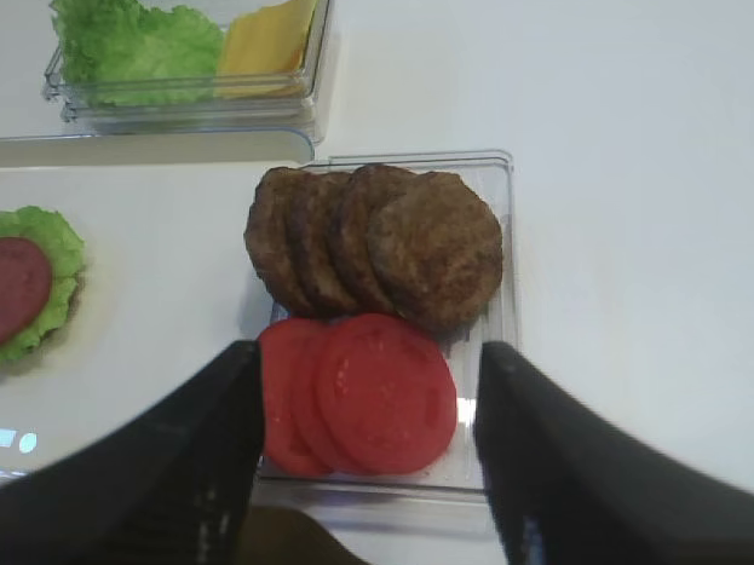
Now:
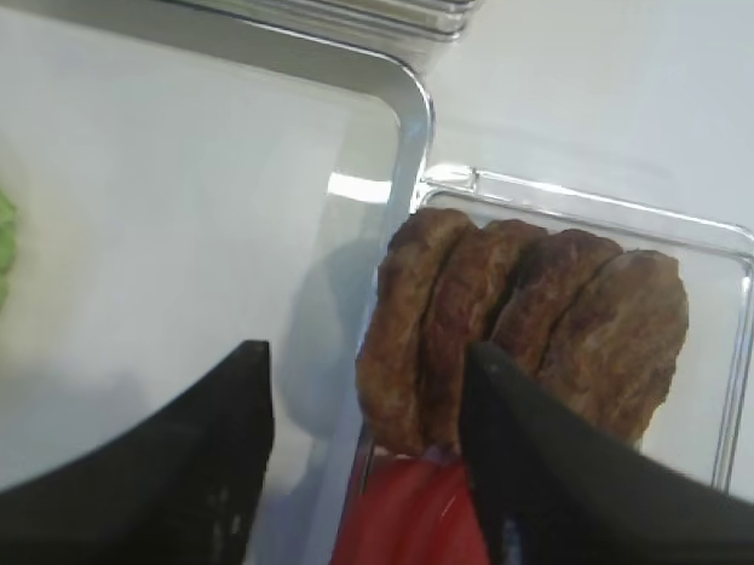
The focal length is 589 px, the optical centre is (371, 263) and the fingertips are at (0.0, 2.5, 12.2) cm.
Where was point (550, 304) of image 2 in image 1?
[362, 195]
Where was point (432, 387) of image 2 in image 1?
[294, 249]
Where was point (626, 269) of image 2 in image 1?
[415, 177]
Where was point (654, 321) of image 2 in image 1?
[457, 215]
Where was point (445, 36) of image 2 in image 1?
[305, 99]
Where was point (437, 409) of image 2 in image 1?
[299, 260]
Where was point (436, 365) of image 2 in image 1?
[296, 237]
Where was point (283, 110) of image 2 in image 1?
[234, 179]
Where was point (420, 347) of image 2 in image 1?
[286, 229]
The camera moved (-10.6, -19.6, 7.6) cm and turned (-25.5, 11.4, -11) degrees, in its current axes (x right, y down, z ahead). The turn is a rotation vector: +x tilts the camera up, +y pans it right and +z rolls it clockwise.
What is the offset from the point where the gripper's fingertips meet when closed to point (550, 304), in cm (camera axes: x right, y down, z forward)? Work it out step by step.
Same point in image 1: (362, 195)
Lens distortion: small
Without the rotation = (362, 195) rotated by (25.5, -11.4, 11) degrees = (274, -124)
Shift in y = -124 − 304 = -428 px
Pixels from centre = -124 − 263 = -387 px
Depth = (focal length × move down − pixels from centre × move ahead) / shift = (589 × (-19.6) − (-387) × 7.6) / (-428) = (-11544.4 − (-2941.2)) / (-428) = -8603.2 / (-428) = 20.1 cm
Right of the camera = (x − centre x) × depth / focal length = (550 − 371) × 20.1 / 589 = 6.1 cm
Down from the camera = (y − centre y) × depth / focal length = (304 − 263) × 20.1 / 589 = 1.4 cm
From the fingertips = (right, down, depth) − fingertips = (6.1, 1.4, 20.1) − (0.0, 2.5, 12.2) = (6.1, -1.1, 7.9) cm
Would the fingertips close on that exact spot? no
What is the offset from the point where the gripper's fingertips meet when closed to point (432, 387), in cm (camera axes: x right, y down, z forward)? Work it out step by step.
Same point in image 1: (294, 249)
Lens distortion: small
Without the rotation = (294, 249) rotated by (25.5, -11.4, 11) degrees = (183, -74)
Shift in y = -74 − 387 = -461 px
Pixels from centre = -74 − 263 = -337 px
Depth = (focal length × move down − pixels from centre × move ahead) / shift = (589 × (-19.6) − (-337) × 7.6) / (-461) = (-11544.4 − (-2561.2)) / (-461) = -8983.2 / (-461) = 19.5 cm
Right of the camera = (x − centre x) × depth / focal length = (432 − 371) × 19.5 / 589 = 2.0 cm
Down from the camera = (y − centre y) × depth / focal length = (387 − 263) × 19.5 / 589 = 4.1 cm
From the fingertips = (right, down, depth) − fingertips = (2.0, 4.1, 19.5) − (0.0, 2.5, 12.2) = (2.0, 1.6, 7.3) cm
Would the fingertips close on that exact spot? no
